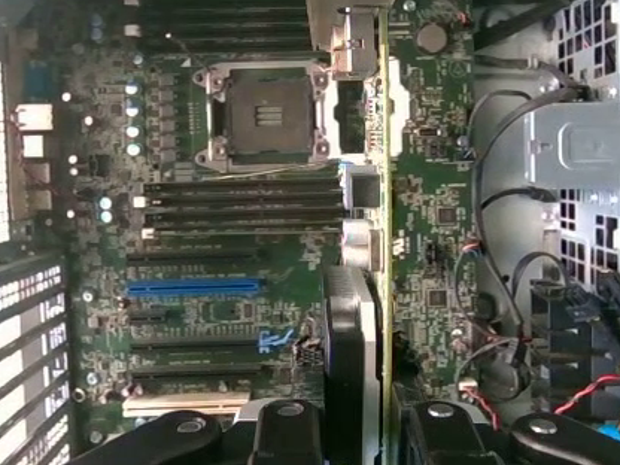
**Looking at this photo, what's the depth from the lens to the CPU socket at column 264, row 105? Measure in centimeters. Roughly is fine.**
40 centimeters

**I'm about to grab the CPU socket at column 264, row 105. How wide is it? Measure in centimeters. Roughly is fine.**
8 centimeters

